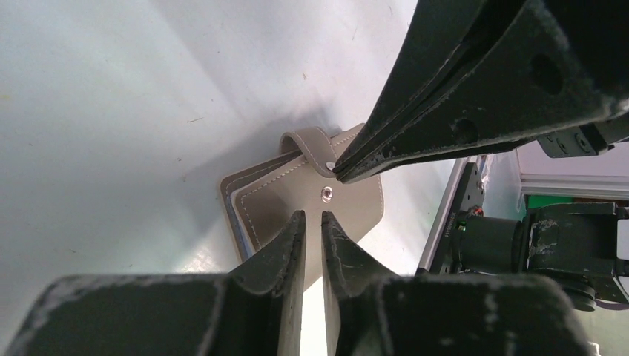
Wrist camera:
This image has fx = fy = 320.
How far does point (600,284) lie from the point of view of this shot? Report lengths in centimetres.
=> Its depth is about 26 cm.
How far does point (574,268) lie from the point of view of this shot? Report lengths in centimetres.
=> Its depth is about 27 cm.
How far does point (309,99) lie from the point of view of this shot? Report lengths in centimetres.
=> Its depth is about 19 cm.
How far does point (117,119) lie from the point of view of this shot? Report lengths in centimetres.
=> Its depth is about 12 cm.
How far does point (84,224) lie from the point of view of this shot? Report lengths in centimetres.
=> Its depth is about 11 cm.
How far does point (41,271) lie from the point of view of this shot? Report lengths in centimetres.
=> Its depth is about 10 cm.
